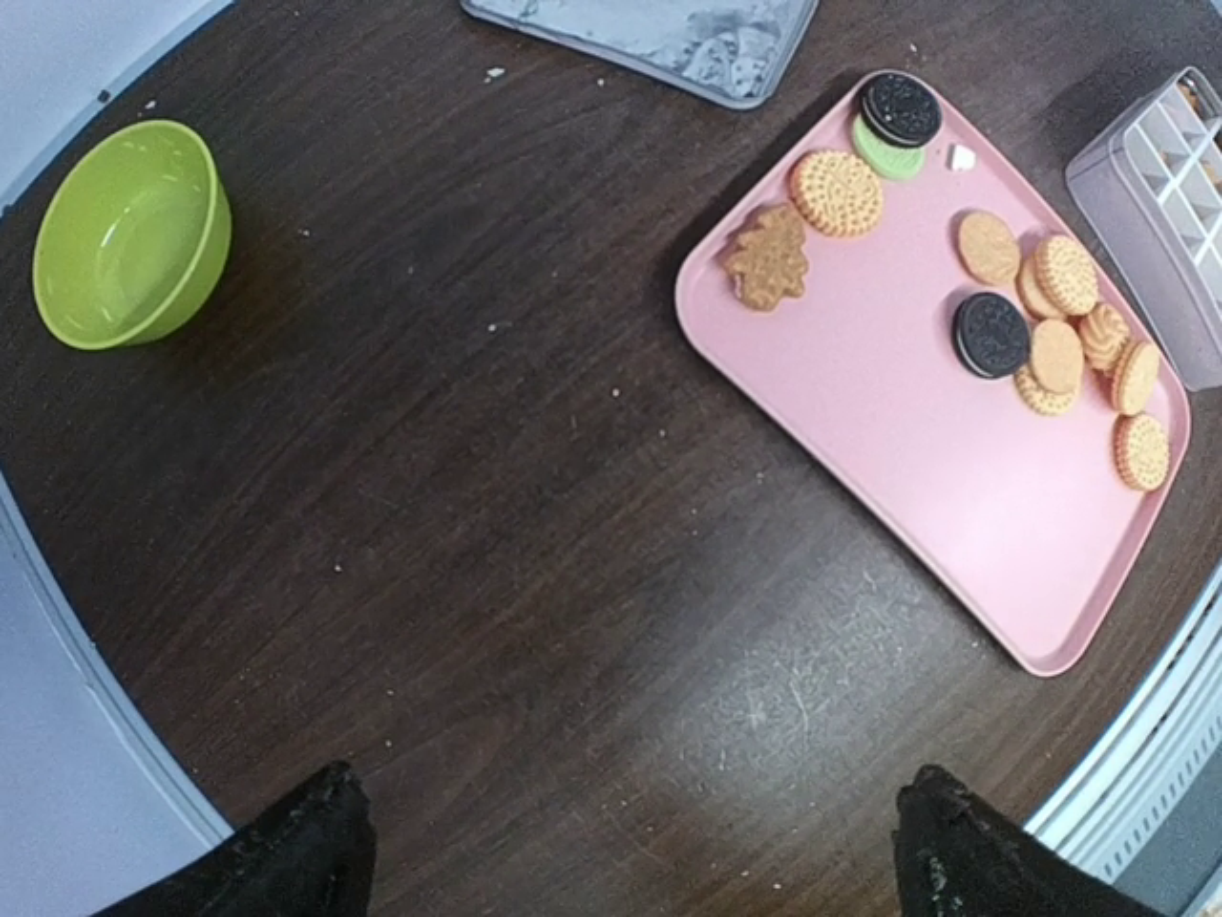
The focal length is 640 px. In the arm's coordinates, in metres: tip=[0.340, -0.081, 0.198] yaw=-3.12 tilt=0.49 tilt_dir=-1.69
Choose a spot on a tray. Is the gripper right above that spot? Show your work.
Tray: at (1007, 497)
Spot straight below the gripper: (600, 620)
Gap right in the picture ≈ 0.214 m
Gap up in the picture ≈ 0.056 m
Picture right, in the arm's axes = (cos(yaw), sin(yaw)) = (cos(-3.12), sin(-3.12)) = (-1.000, -0.022)
Picture up, in the arm's axes = (-sin(yaw), cos(yaw)) = (0.022, -1.000)
Move = gap right × picture right + gap up × picture up = 0.214 × (-1.000, -0.022) + 0.056 × (0.022, -1.000) = (-0.213, -0.061) m
New position = tip + move = (0.340, -0.081) + (-0.213, -0.061) = (0.127, -0.142) m
Length of the move = √((-0.213)² + (-0.061)²) = 0.222 m
Lined up (within 0.02 m)? 0.222 ≥ 0.02, so no
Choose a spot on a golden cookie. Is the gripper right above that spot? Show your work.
Golden cookie: at (833, 186)
Spot straight below the gripper: (600, 620)
Gap right in the picture ≈ 0.112 m
Gap up in the picture ≈ 0.209 m
Picture right, in the arm's axes = (cos(yaw), sin(yaw)) = (cos(-3.12), sin(-3.12)) = (-1.000, -0.022)
Picture up, in the arm's axes = (-sin(yaw), cos(yaw)) = (0.022, -1.000)
Move = gap right × picture right + gap up × picture up = 0.112 × (-1.000, -0.022) + 0.209 × (0.022, -1.000) = (-0.107, -0.211) m
New position = tip + move = (0.340, -0.081) + (-0.107, -0.211) = (0.233, -0.292) m
Length of the move = √((-0.107)² + (-0.211)²) = 0.237 m
Lined up (within 0.02 m)? 0.237 ≥ 0.02, so no
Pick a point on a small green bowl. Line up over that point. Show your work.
Small green bowl: at (134, 237)
Spot straight below the gripper: (600, 620)
Gap right in the picture ≈ -0.248 m
Gap up in the picture ≈ 0.183 m
Picture right, in the arm's axes = (cos(yaw), sin(yaw)) = (cos(-3.12), sin(-3.12)) = (-1.000, -0.022)
Picture up, in the arm's axes = (-sin(yaw), cos(yaw)) = (0.022, -1.000)
Move = gap right × picture right + gap up × picture up = -0.248 × (-1.000, -0.022) + 0.183 × (0.022, -1.000) = (0.252, -0.178) m
New position = tip + move = (0.340, -0.081) + (0.252, -0.178) = (0.592, -0.259) m
Length of the move = √(0.252² + (-0.178)²) = 0.309 m
Lined up to begin with (within 0.02 m)? 0.309 ≥ 0.02, so no
